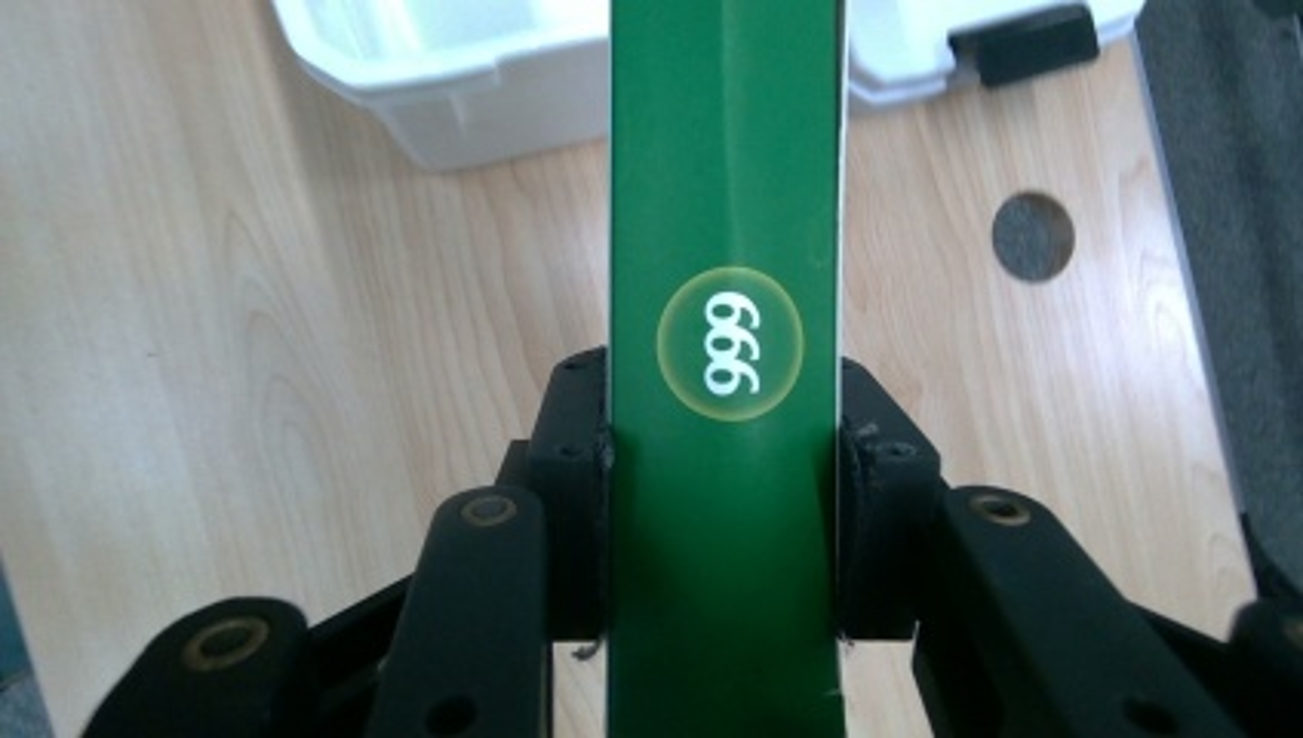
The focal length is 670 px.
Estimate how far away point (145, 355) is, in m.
0.29
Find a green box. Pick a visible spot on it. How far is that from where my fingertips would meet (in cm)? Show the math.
Where the fingertips would meet: pixel (703, 407), depth: about 11.2 cm
Green box: pixel (726, 66), depth: about 8.3 cm
Forward = object depth - fingertip depth = 8.3 - 11.2 = -2.9 cm
Right of the fingertips: about 0.1 cm
Down from the fingertips: about -4.4 cm
Total distance = sqrt(forward^2 + right^2 + down^2) = sqrt((-2.9)^2 + 0.1^2 + (-4.4)^2) = 5.3 cm
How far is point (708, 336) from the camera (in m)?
0.08
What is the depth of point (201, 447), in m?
0.29
